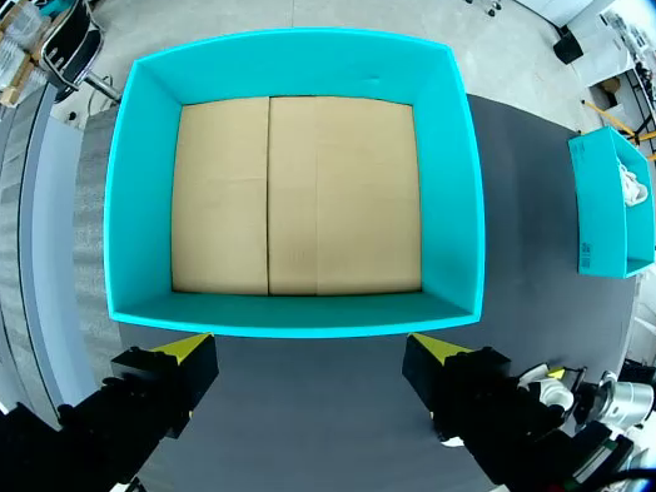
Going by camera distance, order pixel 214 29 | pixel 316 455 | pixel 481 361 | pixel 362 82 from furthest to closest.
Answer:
pixel 214 29 > pixel 316 455 > pixel 362 82 > pixel 481 361

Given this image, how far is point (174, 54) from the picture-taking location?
0.200 meters

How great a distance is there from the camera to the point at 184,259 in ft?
1.083

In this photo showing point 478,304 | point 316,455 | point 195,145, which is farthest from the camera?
point 316,455

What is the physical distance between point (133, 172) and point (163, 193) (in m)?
0.073

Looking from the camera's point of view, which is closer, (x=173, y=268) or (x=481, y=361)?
(x=481, y=361)

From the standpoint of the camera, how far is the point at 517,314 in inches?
14.72

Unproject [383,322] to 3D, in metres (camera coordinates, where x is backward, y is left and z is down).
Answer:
(-0.225, -0.050, 0.068)

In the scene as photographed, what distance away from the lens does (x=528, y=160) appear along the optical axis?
0.370 meters

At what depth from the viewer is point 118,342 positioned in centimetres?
33.4

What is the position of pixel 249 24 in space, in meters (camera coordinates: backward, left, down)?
(-1.040, 0.415, -1.234)

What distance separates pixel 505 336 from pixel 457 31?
177.0cm

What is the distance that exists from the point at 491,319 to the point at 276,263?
357mm

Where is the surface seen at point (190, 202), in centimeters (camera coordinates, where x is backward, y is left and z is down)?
(-32.9, 19.0, -6.0)

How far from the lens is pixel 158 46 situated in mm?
1003

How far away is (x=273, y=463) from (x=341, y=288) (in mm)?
360

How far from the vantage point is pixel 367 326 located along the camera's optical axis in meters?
0.216

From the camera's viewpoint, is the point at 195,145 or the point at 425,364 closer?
the point at 425,364

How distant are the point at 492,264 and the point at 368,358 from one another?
0.800 ft

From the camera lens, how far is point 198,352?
0.287ft

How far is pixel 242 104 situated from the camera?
32.8cm

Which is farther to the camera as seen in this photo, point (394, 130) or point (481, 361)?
point (394, 130)

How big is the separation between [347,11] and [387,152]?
54.33 inches
